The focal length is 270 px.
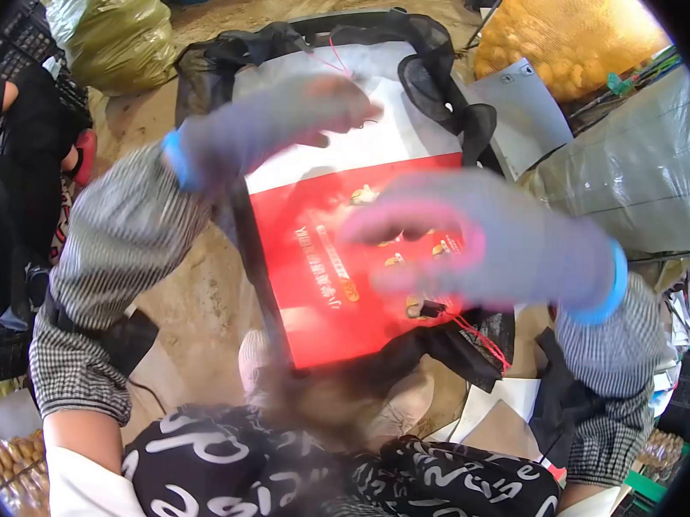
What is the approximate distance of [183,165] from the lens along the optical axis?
12.6 centimetres

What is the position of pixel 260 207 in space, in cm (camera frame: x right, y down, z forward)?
(-9.1, -5.6, 27.4)

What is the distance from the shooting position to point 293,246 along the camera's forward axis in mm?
256

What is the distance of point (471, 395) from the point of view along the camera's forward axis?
0.534m

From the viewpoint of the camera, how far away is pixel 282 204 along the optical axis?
279 millimetres

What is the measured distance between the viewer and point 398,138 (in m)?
0.318

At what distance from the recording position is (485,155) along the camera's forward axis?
0.299 metres

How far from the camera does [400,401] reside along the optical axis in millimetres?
482

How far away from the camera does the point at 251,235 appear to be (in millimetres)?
237

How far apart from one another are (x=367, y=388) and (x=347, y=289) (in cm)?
34.0

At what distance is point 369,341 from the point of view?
0.687 feet

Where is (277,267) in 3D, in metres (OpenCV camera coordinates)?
(-0.060, 0.008, 0.235)

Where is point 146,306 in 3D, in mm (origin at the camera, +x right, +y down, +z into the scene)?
(-493, 117, 519)
